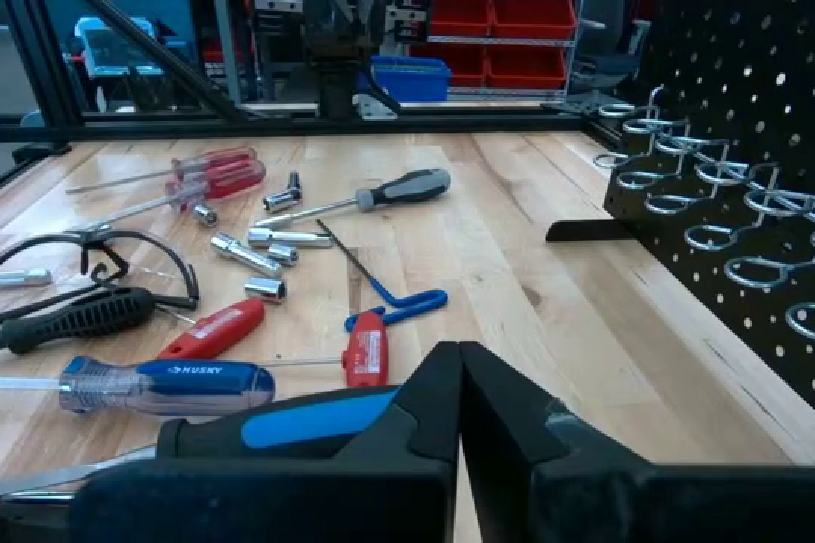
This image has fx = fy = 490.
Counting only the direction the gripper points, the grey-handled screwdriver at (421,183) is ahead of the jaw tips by 396 mm.
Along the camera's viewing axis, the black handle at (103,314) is 307 mm out.
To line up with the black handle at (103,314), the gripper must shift left.
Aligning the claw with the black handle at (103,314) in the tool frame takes 207 mm left and 76 mm down.
